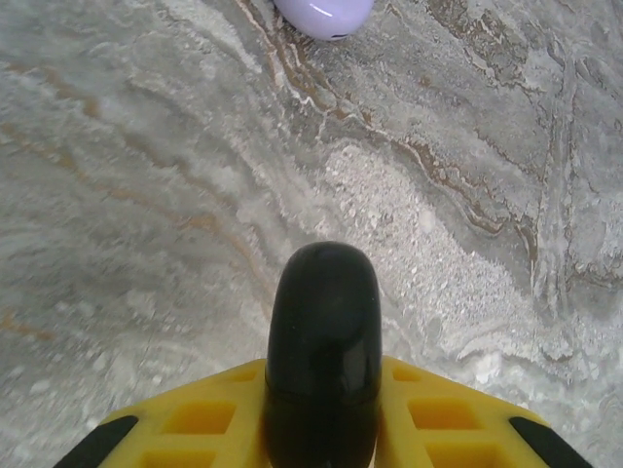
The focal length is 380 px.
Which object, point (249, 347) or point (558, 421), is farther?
point (558, 421)

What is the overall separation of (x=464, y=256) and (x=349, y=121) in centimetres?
9.9

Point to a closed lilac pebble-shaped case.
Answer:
(324, 15)

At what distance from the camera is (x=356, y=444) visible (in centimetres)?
6.3

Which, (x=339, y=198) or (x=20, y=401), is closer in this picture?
(x=20, y=401)

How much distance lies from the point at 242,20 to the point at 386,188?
0.10 m

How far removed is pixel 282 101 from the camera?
157 millimetres

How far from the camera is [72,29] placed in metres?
0.12

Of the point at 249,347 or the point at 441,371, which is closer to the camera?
the point at 249,347

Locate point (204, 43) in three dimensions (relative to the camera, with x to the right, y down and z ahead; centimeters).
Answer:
(-4.2, -7.1, 14.1)

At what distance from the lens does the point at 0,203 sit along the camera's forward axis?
107mm

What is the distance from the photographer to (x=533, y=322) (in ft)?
0.79

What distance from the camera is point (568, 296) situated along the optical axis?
0.27m

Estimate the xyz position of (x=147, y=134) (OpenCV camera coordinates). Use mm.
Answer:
(-57, -34, 129)

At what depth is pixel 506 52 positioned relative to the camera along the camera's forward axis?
0.24 m

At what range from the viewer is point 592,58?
31.0cm

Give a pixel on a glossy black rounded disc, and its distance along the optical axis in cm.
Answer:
(324,322), 6.3 cm

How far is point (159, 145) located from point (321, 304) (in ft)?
0.32

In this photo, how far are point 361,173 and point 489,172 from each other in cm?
9.7
